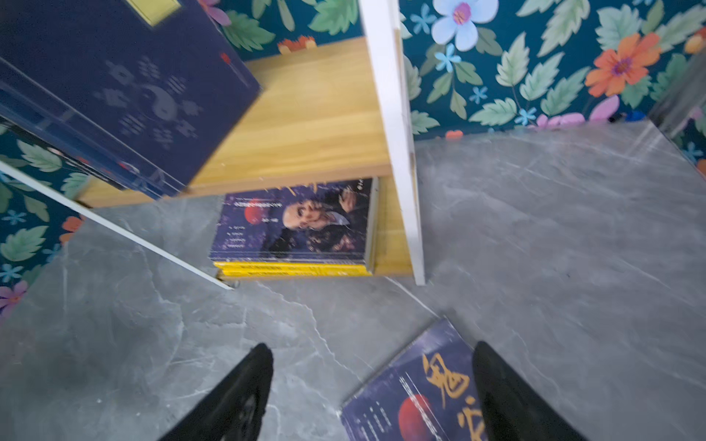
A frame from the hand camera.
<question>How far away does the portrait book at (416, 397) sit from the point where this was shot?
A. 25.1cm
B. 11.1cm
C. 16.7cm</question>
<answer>A</answer>
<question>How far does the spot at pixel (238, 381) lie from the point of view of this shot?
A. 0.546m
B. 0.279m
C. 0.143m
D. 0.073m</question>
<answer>D</answer>
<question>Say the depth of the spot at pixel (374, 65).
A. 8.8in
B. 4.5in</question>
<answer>B</answer>
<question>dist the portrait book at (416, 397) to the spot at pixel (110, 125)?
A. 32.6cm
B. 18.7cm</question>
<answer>A</answer>
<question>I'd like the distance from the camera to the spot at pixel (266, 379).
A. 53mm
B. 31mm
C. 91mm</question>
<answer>C</answer>
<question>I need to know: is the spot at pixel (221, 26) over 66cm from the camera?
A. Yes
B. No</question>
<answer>B</answer>
